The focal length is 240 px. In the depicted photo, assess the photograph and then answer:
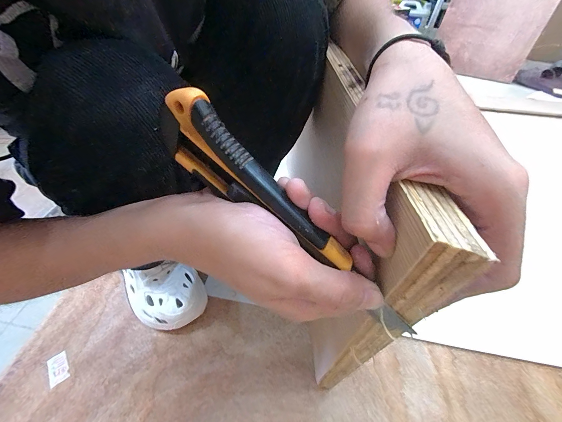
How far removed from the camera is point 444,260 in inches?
3.80

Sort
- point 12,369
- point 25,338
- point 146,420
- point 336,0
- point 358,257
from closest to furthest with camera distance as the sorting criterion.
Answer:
point 358,257 < point 336,0 < point 146,420 < point 12,369 < point 25,338

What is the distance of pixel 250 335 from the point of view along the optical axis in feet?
1.386

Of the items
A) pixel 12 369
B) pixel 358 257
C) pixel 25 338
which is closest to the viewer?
pixel 358 257

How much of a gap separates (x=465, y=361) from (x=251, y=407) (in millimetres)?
350

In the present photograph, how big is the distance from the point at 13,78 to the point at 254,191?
0.203 metres

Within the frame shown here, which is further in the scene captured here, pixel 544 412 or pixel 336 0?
pixel 544 412

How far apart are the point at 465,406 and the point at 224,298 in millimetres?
413

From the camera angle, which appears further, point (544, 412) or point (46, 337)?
point (46, 337)

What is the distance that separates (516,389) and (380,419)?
22.5 centimetres

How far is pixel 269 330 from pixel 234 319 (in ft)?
0.217

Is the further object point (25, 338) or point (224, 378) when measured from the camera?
point (25, 338)

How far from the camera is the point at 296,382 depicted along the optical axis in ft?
1.238

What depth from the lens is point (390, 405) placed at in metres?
0.361

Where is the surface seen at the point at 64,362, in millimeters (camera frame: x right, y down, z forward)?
(-348, 243, 392)

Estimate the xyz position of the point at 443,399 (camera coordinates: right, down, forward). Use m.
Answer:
(0.244, 0.283, 0.368)

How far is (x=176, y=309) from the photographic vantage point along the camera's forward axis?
40.3 cm

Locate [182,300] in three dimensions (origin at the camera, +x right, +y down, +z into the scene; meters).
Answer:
(-0.166, 0.151, 0.411)

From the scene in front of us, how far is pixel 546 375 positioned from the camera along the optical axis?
39.2cm

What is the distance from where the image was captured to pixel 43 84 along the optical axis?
0.610 feet

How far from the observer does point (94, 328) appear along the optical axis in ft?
1.409

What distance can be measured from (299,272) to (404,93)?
0.308ft

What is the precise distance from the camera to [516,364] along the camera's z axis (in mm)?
402
